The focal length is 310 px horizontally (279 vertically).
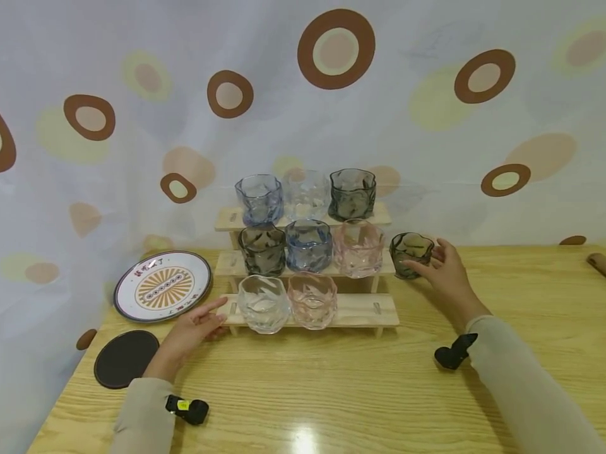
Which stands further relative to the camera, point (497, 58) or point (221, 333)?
point (221, 333)

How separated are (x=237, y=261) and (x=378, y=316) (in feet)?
0.83

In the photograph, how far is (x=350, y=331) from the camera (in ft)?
1.78

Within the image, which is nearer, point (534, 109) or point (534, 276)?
point (534, 109)

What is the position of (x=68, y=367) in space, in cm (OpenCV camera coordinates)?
(-39.9, 26.6, 49.4)

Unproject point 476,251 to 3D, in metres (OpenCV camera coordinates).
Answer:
(0.351, 0.054, 0.677)

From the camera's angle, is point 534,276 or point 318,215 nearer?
point 318,215

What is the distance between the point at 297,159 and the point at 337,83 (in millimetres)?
139

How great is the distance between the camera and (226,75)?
436 mm

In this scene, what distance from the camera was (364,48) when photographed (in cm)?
42.4

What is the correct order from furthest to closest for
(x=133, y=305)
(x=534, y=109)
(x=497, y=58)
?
(x=133, y=305)
(x=534, y=109)
(x=497, y=58)

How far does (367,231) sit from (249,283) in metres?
0.22

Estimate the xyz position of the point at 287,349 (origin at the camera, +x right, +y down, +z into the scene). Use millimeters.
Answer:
(-25, 224, 513)

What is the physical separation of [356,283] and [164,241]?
0.45 meters

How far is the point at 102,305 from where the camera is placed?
1.865 feet

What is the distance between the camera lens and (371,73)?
0.45 metres

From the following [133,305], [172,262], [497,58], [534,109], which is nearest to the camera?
[497,58]

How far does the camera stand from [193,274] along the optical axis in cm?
64.5

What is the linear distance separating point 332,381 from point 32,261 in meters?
0.49

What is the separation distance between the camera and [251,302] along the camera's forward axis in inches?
20.37

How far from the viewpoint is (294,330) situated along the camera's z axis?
0.55 metres

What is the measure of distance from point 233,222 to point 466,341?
0.40 m

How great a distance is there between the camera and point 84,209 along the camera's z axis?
1.632 feet
